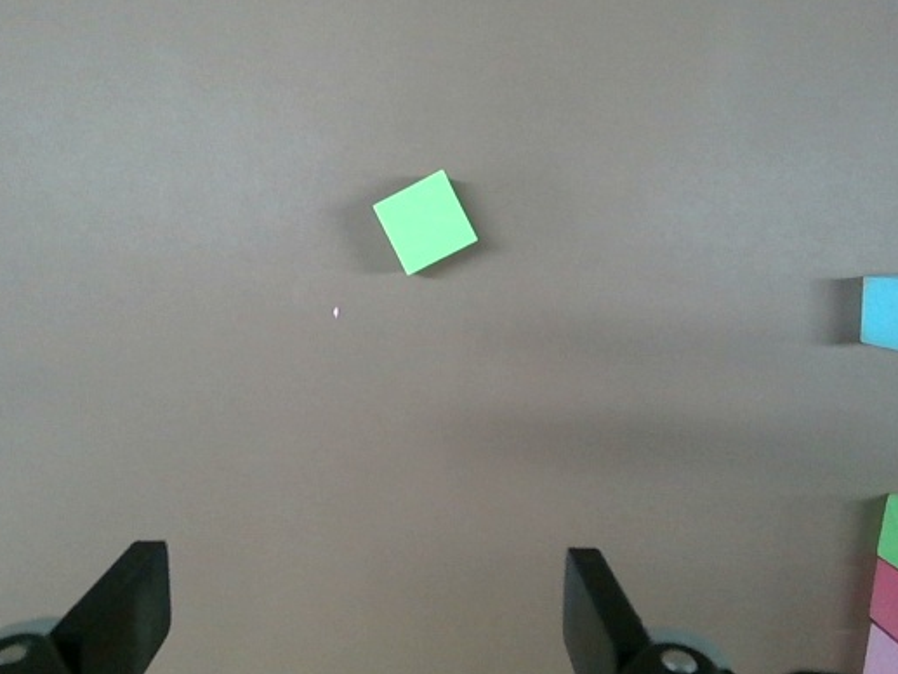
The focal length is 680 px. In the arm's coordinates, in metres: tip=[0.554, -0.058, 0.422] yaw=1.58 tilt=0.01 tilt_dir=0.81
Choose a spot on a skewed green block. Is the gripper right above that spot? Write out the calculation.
Skewed green block: pixel (426, 223)
Where the gripper would land: (395, 350)
Error right in the picture ≈ 0.028 m
Error up in the picture ≈ 0.107 m
Picture right, in the arm's axes = (cos(yaw), sin(yaw)) = (cos(1.58), sin(1.58)) = (-0.009, 1.000)
Picture up, in the arm's axes = (-sin(yaw), cos(yaw)) = (-1.000, -0.009)
Move = error right × picture right + error up × picture up = 0.028 × (-0.009, 1.000) + 0.107 × (-1.000, -0.009) = (-0.107, 0.027) m
Goal = tip + move = (0.554, -0.058) + (-0.107, 0.027) = (0.447, -0.031) m
Distance to move = √((-0.107)² + 0.027²) = 0.110 m
Lined up (within 0.02 m)? 0.110 ≥ 0.02, so no
